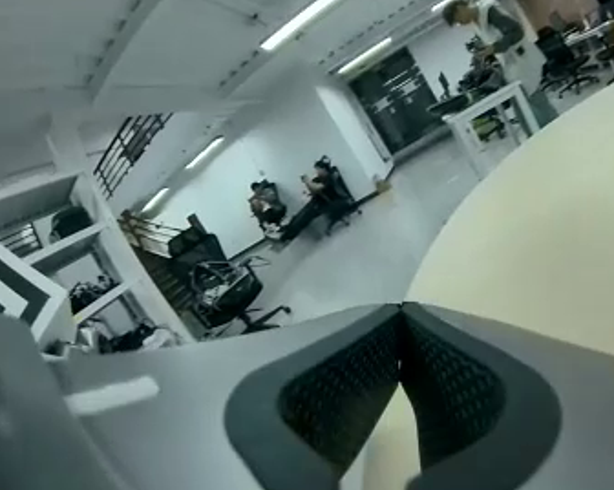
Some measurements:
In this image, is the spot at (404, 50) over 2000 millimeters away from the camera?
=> yes
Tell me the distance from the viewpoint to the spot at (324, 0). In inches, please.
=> ~86.1 inches
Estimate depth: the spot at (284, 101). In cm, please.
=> ~484.9 centimeters
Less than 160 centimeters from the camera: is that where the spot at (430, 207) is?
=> no
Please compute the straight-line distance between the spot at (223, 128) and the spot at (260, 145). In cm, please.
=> ~89.9 centimeters
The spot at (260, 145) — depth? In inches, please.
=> ~211.4 inches
